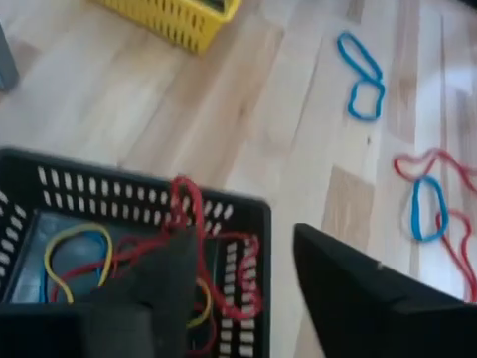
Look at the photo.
how far to strafe and how far to raise or lower to aim at the yellow bin at column 185, row 20
Measure in inches. No need to be exact. Reply in plain English.
Depth aside, aligning with the yellow bin at column 185, row 20 needs a move of 2 inches to the left and 4 inches up.
Along the approach direction, how far must the gripper still advance to reach the yellow bin at column 185, row 20? Measure in inches. No need to be exact. Reply in plain English.
The forward distance from the fingertips along the gripper's pointing direction to the yellow bin at column 185, row 20 is 8 inches.
